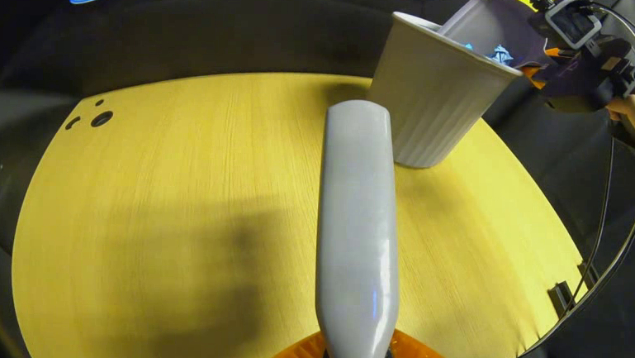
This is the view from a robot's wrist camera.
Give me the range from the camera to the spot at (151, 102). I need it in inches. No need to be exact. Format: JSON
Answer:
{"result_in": 14}
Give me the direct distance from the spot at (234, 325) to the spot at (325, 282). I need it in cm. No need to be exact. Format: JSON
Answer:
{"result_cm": 14}
